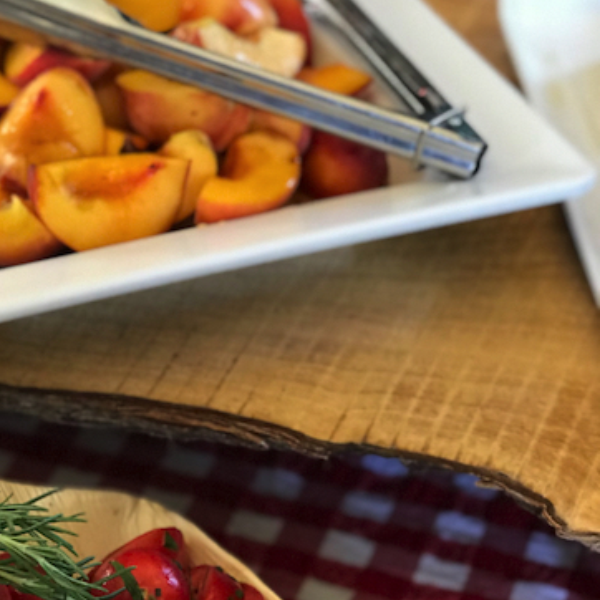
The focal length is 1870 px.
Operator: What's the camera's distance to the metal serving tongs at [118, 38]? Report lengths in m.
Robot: 0.722 m
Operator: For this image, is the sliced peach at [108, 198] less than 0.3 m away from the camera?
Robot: No
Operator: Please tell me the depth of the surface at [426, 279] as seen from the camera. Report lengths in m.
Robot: 0.753 m
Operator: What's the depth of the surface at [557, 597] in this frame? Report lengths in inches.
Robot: 27.7 in
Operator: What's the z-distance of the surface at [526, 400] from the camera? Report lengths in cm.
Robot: 69.1 cm
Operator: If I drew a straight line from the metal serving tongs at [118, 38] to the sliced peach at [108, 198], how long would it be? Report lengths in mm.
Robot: 65 mm
